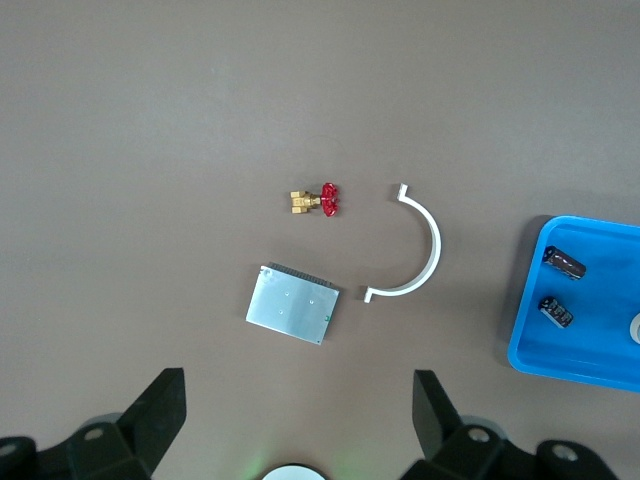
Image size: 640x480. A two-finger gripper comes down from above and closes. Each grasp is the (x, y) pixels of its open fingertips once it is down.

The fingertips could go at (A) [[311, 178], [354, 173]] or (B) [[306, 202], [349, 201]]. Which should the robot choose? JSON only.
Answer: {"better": "B", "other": "slips"}

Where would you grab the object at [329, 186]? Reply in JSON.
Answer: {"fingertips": [[314, 198], [341, 198]]}

